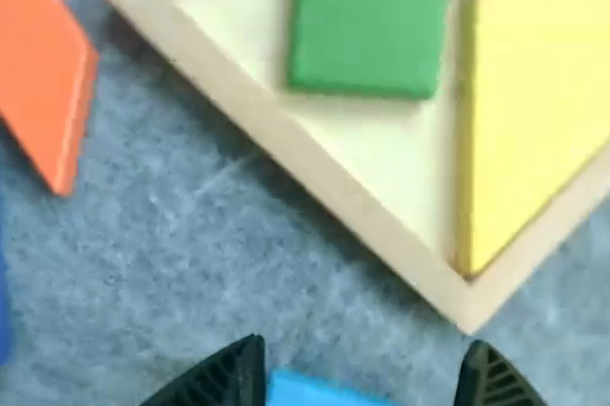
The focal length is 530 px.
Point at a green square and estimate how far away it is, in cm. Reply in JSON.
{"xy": [366, 23], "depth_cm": 12.1}
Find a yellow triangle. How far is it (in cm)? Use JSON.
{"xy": [564, 60], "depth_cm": 12.6}
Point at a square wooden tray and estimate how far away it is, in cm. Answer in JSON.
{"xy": [374, 159], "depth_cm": 13.2}
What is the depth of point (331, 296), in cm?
13.8
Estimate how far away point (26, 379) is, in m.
0.14
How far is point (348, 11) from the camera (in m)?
0.12
